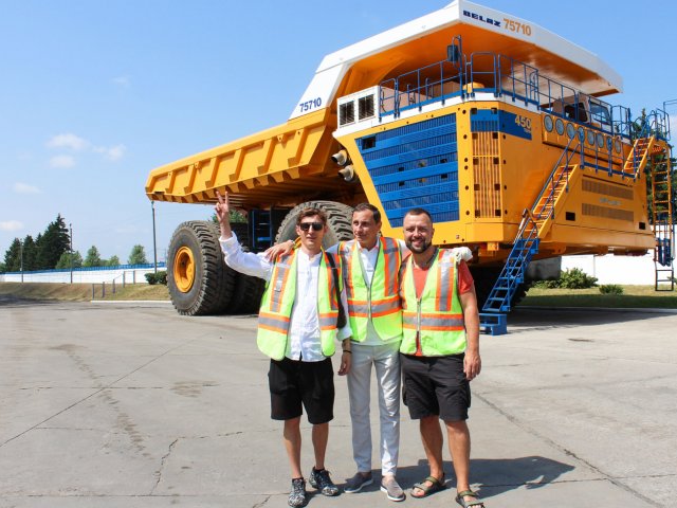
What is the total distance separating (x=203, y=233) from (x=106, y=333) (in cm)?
444

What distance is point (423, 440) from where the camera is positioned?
12.0ft

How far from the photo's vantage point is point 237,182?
14.4 meters

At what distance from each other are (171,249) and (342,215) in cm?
624

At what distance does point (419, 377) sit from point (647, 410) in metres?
2.41

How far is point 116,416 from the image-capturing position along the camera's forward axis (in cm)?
516

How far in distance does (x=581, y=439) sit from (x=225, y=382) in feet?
11.4

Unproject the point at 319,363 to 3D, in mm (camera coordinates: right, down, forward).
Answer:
(-105, 620, 3698)

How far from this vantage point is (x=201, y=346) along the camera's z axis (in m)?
9.01

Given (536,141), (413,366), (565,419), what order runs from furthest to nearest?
1. (536,141)
2. (565,419)
3. (413,366)

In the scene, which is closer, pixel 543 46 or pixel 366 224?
pixel 366 224

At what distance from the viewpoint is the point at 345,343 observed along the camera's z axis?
3750 mm

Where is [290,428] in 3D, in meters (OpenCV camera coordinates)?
(-0.27, 0.97, 3.64)

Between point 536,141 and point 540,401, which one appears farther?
point 536,141

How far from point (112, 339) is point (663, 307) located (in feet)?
36.8

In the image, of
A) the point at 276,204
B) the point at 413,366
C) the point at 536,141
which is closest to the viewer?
the point at 413,366

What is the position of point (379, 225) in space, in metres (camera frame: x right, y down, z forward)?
(0.24, -0.17, 3.91)

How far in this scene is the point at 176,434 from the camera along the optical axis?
4.67 meters

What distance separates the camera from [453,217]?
394 inches

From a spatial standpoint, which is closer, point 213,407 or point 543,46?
point 213,407

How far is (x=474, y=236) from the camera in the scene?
9791 millimetres

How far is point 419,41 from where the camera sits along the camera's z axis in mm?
10593

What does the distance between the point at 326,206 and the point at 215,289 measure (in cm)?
413
